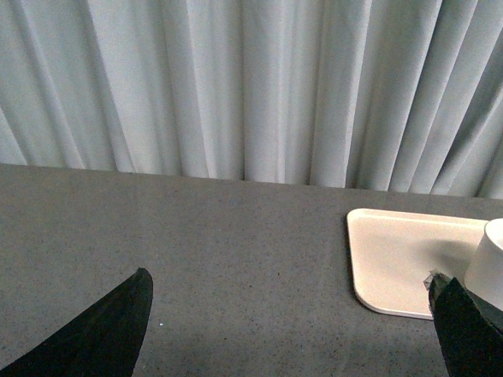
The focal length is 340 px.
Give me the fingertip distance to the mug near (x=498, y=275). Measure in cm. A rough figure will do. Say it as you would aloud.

thirty-eight centimetres

